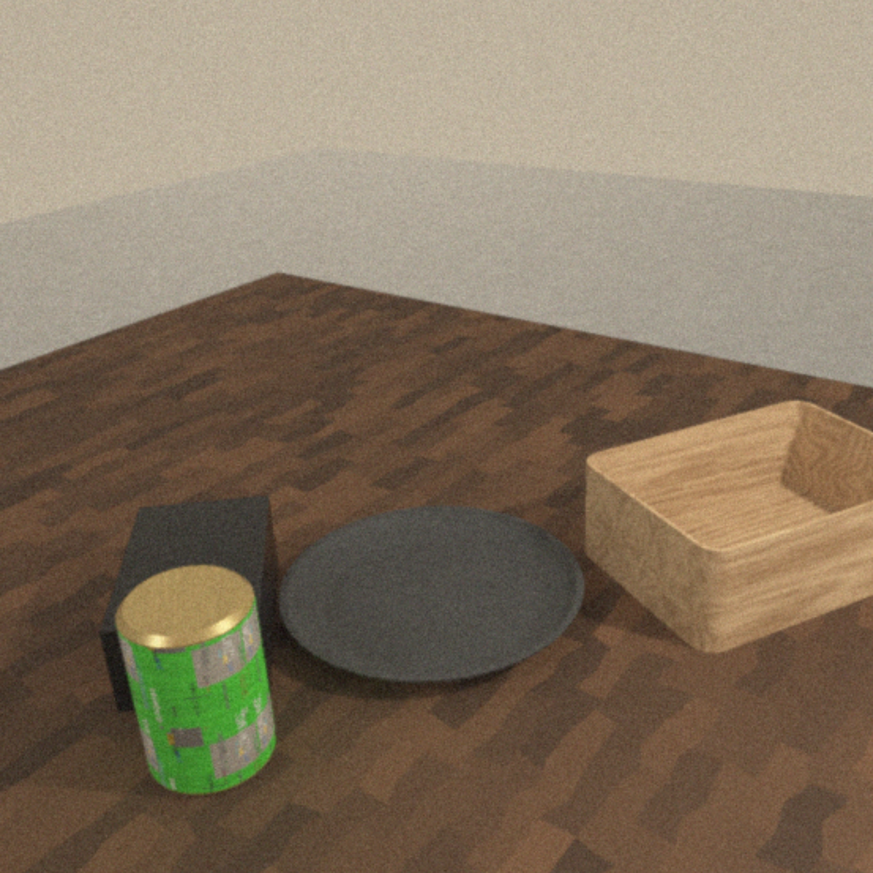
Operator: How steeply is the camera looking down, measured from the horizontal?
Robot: 26 deg
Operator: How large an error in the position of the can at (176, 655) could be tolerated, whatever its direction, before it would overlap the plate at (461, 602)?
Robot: 5 cm
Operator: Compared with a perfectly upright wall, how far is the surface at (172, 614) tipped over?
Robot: 90 deg
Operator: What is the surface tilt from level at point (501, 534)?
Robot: 27 deg
